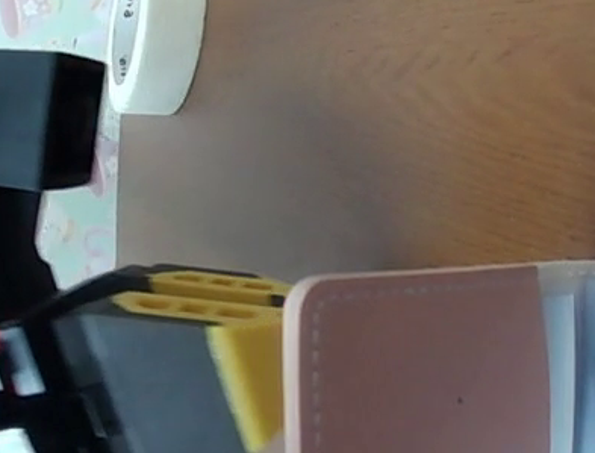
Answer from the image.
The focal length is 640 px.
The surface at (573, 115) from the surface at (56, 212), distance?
55.9 cm
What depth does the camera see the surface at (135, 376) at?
15.4 cm
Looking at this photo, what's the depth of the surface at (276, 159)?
27.3 cm
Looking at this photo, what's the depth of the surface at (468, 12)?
16.5 cm
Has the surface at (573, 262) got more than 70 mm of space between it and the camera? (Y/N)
Y
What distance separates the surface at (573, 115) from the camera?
13.6 cm
